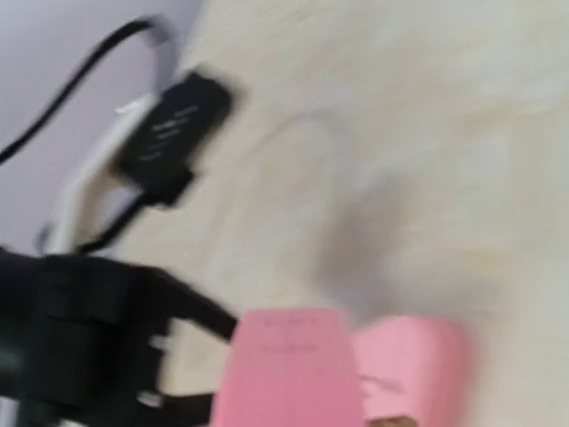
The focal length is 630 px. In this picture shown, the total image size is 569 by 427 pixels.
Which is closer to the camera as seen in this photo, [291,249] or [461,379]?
[461,379]

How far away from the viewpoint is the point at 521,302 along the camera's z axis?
0.220 m

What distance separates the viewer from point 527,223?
22.6cm

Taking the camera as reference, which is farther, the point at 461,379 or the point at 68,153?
the point at 68,153

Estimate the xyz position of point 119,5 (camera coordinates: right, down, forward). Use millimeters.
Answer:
(-159, -201, 583)

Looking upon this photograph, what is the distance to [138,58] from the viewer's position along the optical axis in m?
0.604

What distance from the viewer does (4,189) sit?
577mm

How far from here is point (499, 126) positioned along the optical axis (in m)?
0.248

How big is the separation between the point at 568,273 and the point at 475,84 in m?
0.096

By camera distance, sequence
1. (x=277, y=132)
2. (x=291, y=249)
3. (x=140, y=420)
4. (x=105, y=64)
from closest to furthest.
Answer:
(x=140, y=420), (x=291, y=249), (x=277, y=132), (x=105, y=64)

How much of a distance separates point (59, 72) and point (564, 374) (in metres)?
0.524

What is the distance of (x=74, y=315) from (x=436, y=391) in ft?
0.439

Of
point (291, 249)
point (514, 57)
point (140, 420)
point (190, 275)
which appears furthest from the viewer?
point (190, 275)

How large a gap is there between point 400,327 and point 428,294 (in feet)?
0.097

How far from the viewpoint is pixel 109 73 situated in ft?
1.950

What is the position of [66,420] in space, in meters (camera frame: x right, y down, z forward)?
(-0.075, 0.070, 0.201)

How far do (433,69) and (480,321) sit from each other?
121 mm

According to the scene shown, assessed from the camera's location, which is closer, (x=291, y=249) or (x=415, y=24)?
(x=415, y=24)

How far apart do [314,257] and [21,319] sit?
16.6 centimetres

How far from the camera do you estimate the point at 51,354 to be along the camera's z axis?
19.6cm

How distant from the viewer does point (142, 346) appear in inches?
8.65

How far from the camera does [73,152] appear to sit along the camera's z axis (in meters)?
0.598

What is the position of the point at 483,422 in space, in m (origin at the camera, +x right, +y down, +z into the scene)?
(0.074, 0.077, 0.220)
